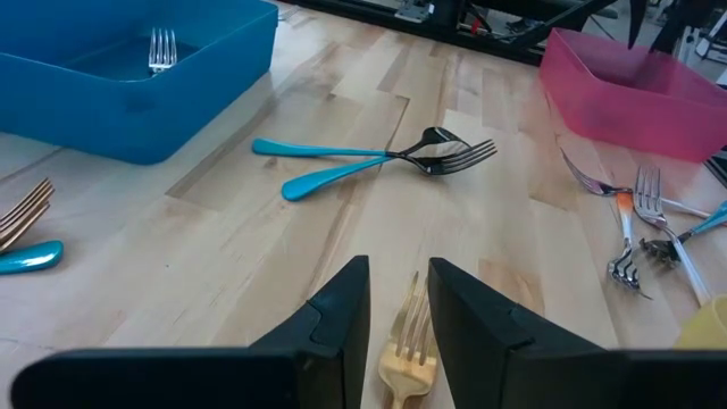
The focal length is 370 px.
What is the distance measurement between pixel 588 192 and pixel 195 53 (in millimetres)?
361

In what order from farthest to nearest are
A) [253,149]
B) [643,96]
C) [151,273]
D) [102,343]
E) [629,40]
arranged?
[629,40] → [643,96] → [253,149] → [151,273] → [102,343]

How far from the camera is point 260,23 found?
36.7cm

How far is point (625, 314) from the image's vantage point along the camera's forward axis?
239 mm

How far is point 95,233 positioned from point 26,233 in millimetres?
35

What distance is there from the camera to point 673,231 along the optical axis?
32.5cm

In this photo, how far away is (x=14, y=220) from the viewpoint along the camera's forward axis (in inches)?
7.81

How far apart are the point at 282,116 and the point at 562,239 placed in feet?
0.895

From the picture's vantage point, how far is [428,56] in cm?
58.2

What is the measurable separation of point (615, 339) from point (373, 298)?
15.1 cm

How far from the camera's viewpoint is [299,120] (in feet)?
1.179

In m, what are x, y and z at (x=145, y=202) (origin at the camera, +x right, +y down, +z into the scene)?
(-0.147, -0.004, 0.243)

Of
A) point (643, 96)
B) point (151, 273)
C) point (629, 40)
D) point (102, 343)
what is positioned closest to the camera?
point (102, 343)

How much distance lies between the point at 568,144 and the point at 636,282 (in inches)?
8.26

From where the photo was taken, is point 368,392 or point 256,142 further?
point 256,142

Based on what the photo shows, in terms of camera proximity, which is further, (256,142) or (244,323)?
(256,142)

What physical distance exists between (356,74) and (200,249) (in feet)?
1.086

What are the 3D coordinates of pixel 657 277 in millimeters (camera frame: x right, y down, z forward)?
(217, 52, 272)

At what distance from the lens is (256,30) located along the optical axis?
36.3cm

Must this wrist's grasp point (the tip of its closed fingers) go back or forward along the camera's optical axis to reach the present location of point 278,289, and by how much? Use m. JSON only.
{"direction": "forward", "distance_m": 0.100}

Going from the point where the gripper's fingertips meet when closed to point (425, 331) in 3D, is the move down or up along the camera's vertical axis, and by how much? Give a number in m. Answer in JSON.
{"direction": "down", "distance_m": 0.047}

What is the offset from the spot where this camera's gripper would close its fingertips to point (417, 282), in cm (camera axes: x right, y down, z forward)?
(2.1, 2.7, 12.0)

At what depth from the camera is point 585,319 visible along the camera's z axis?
23.0 cm

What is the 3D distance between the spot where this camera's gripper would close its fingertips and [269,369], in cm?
7.7

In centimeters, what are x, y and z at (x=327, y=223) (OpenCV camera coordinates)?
(-2.7, 1.1, 25.7)

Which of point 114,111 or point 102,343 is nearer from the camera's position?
point 102,343

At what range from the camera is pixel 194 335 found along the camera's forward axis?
181 millimetres
